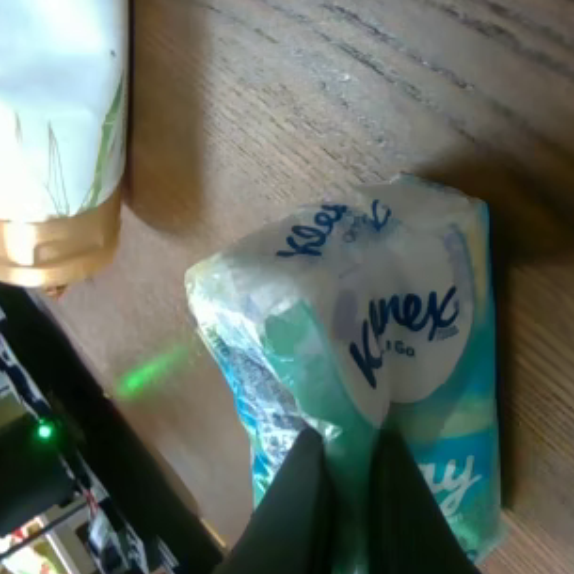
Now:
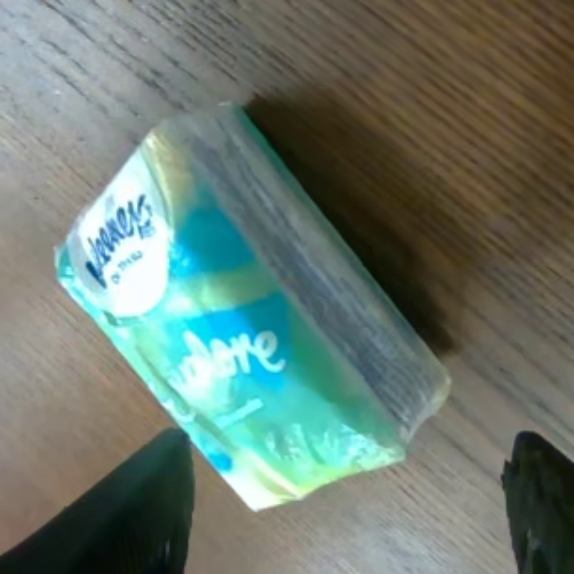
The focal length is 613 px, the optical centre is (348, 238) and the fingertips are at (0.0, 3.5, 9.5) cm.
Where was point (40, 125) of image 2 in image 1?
[325, 129]
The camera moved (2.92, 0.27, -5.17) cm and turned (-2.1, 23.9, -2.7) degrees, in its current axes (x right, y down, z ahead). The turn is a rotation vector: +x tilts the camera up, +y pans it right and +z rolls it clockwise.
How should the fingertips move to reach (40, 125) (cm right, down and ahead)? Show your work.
In image 1: (325, 129)
Lens distortion: small
Without the rotation = (325, 129) rotated by (2.1, -23.9, 2.7) degrees = (54, 84)
Shift in y = 84 - 125 = -41 px
Pixels from centre = 84 - 238 = -154 px
Depth = (focal length × move down - pixels from centre × move ahead) / shift = (613 × 0.27 - (-154) × (-5.17)) / (-41) = (165.51 - 796.18) / (-41) = -630.67 / (-41) = 15.4 cm
Right of the camera = (x - centre x) × depth / focal length = (40 - 348) × 15.4 / 613 = -7.7 cm
Down from the camera = (y - centre y) × depth / focal length = (125 - 238) × 15.4 / 613 = -2.8 cm
Offset = (right, down, depth) - fingertips = (-7.7, -2.8, 15.4) - (0.0, 3.5, 9.5) = (-7.7, -6.3, 5.9) cm
Is that point where the fingertips would close? no
